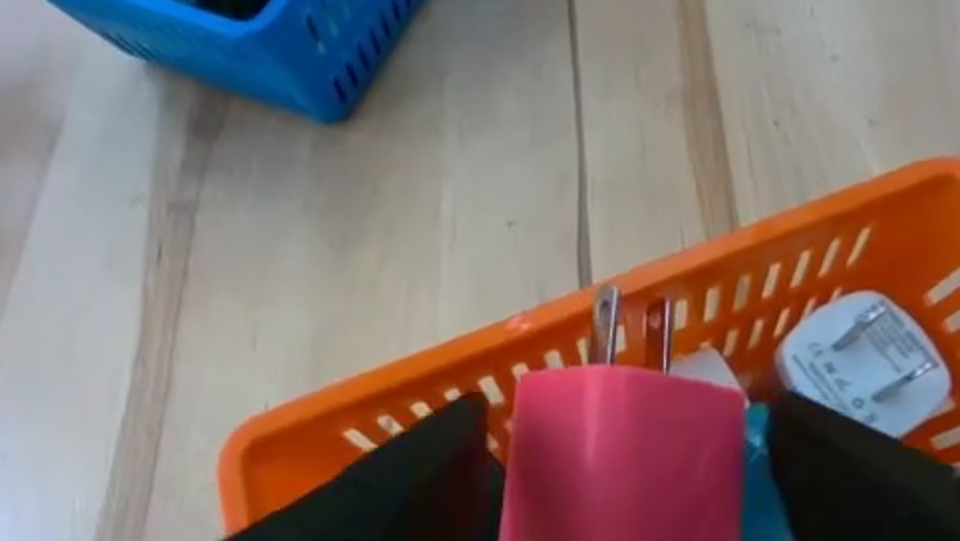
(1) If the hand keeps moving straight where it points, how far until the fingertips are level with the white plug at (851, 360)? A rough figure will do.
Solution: Approx. 2 cm.
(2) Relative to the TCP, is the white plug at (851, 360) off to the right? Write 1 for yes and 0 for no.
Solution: 1
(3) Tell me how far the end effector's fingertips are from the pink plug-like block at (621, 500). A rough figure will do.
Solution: I estimate 2 cm.
